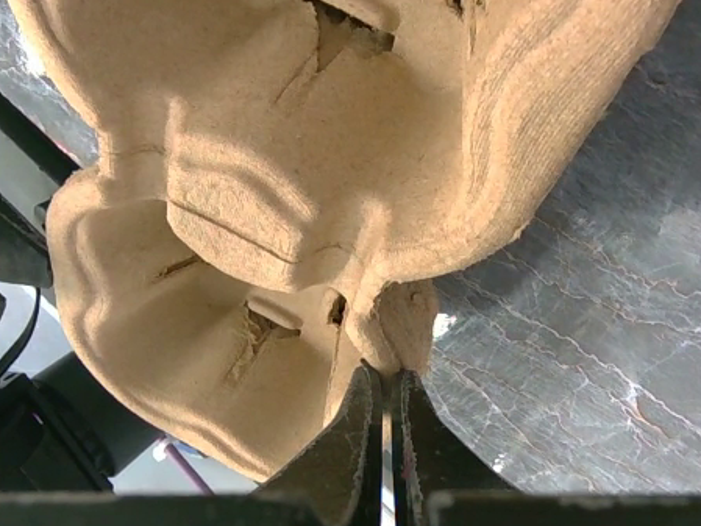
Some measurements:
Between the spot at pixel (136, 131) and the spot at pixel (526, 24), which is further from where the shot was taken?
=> Of the spot at pixel (526, 24) and the spot at pixel (136, 131), the more distant from the viewpoint is the spot at pixel (136, 131).
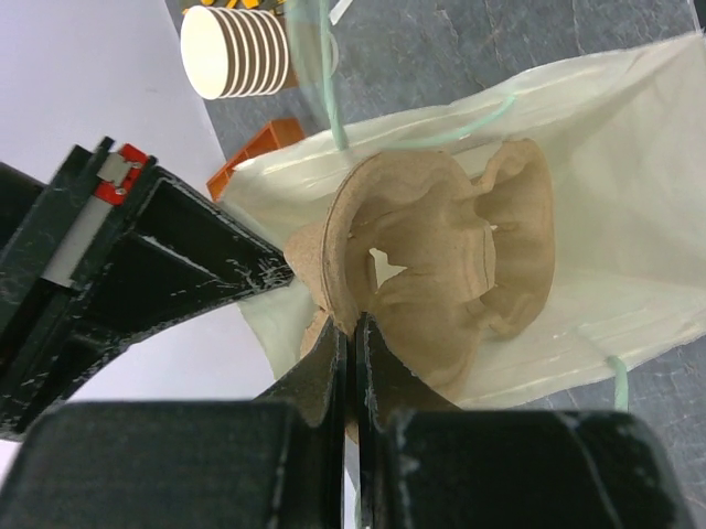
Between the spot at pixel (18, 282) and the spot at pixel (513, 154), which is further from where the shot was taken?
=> Of the spot at pixel (513, 154) and the spot at pixel (18, 282), the more distant from the viewpoint is the spot at pixel (513, 154).
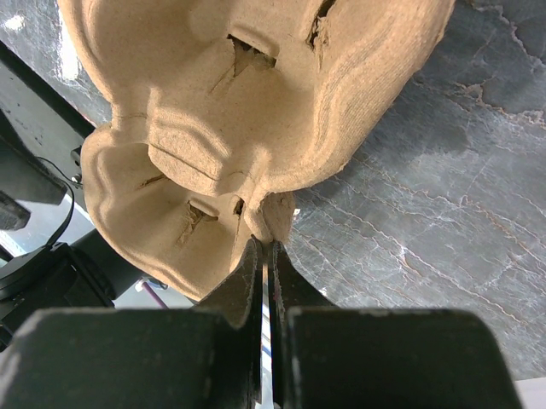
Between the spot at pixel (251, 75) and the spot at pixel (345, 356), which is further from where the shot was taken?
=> Of the spot at pixel (345, 356) and the spot at pixel (251, 75), the more distant from the viewpoint is the spot at pixel (251, 75).
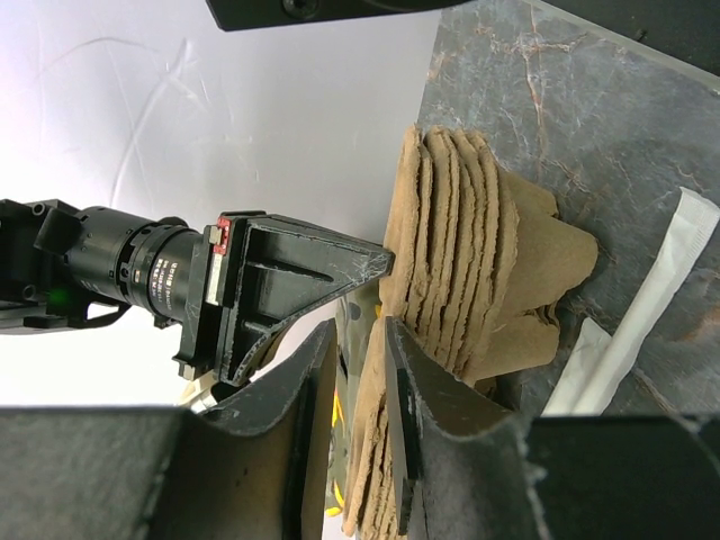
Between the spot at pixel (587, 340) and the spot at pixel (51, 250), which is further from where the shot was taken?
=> Of the spot at pixel (51, 250) and the spot at pixel (587, 340), the more distant from the viewpoint is the spot at pixel (51, 250).
